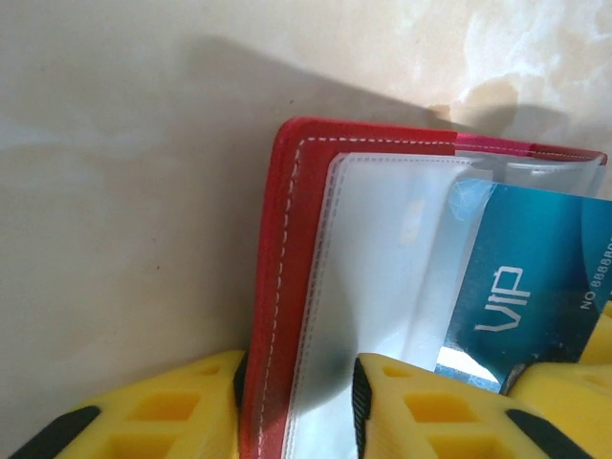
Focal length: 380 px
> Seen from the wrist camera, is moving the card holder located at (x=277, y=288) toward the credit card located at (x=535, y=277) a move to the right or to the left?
right
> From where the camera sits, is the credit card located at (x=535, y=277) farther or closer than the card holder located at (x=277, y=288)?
farther
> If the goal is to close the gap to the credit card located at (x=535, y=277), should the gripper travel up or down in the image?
up
